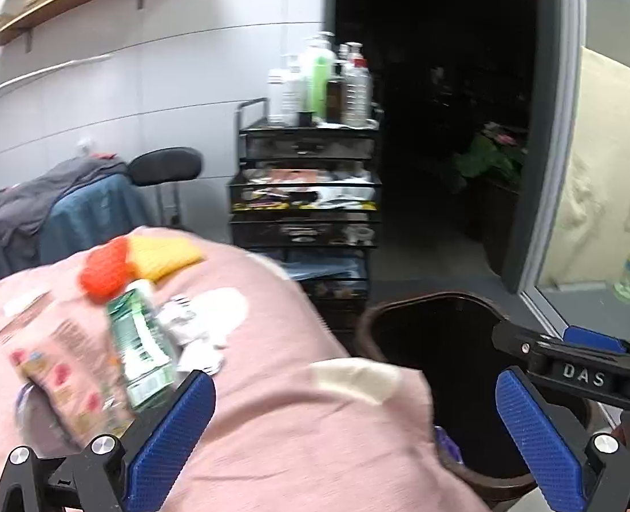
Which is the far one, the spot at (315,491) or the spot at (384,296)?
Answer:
the spot at (384,296)
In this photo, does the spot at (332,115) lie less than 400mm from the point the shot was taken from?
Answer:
no
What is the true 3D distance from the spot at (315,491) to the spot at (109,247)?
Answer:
339mm
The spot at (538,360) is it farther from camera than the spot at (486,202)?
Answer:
no
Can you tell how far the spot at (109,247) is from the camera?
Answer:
362mm
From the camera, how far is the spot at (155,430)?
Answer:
76mm
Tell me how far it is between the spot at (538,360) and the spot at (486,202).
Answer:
2266mm
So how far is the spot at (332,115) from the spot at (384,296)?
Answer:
1033mm
